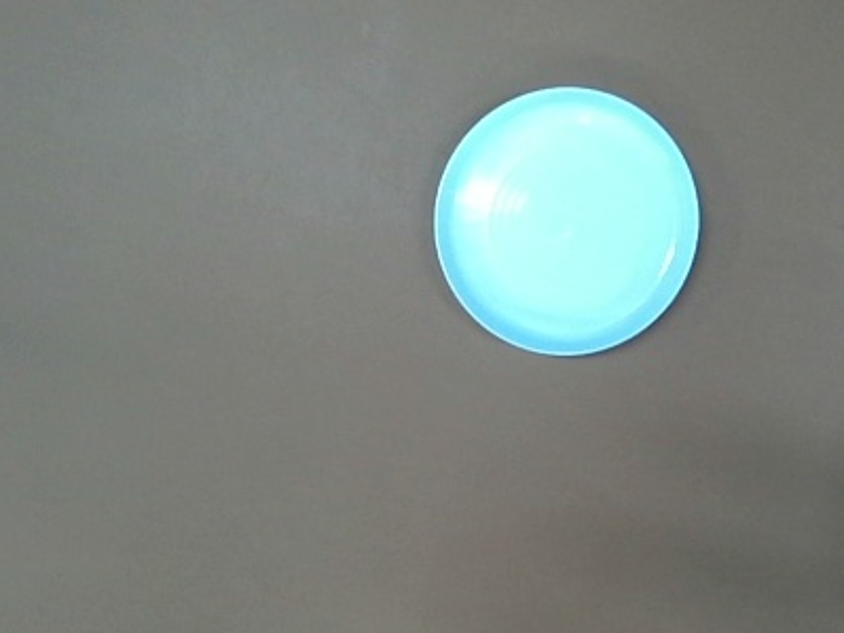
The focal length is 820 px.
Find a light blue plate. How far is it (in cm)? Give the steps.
Pixel: (567, 219)
Edge pixels: (566, 89), (566, 354)
Apparent span = 354 - 89 = 265 px
Real span ≈ 18.4 cm
Distance from the camera = focal length × real span / apparent span = 820 × 18.4 / 265 = 56.9 cm
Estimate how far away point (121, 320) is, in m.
0.620
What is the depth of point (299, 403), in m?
0.620
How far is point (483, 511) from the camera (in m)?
0.622
